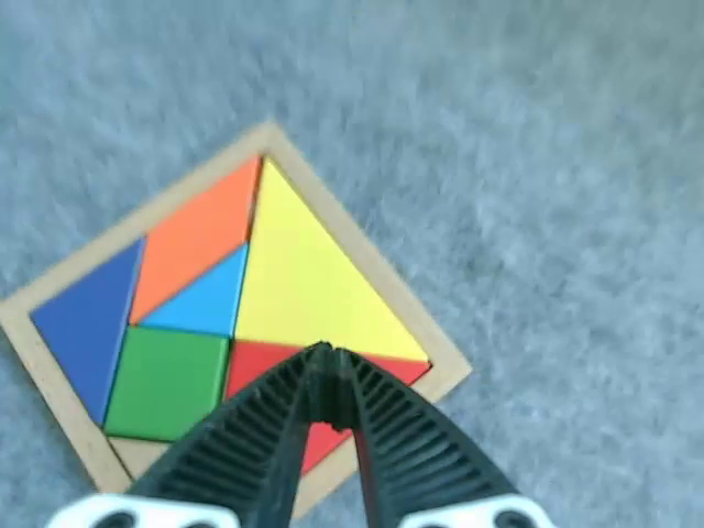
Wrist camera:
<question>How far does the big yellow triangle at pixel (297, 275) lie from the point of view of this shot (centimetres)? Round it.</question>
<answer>18 cm</answer>
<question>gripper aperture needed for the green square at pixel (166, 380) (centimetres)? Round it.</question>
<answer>4 cm</answer>
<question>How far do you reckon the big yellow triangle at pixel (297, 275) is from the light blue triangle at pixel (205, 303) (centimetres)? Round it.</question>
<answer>3 cm</answer>
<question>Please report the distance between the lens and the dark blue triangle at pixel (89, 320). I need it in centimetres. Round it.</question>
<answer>17 cm</answer>
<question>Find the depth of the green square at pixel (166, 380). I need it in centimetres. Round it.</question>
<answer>17 cm</answer>
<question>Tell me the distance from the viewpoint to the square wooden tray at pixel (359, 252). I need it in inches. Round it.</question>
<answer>7 in</answer>
